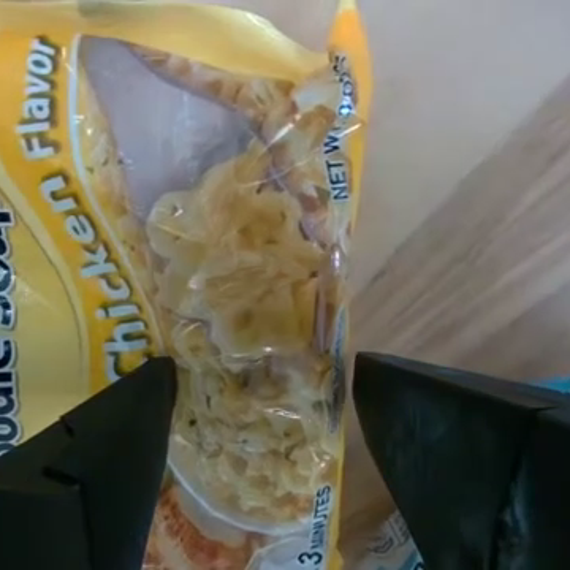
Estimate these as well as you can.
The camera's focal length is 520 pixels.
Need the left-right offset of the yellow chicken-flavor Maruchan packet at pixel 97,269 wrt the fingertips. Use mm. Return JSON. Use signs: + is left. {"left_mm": 31}
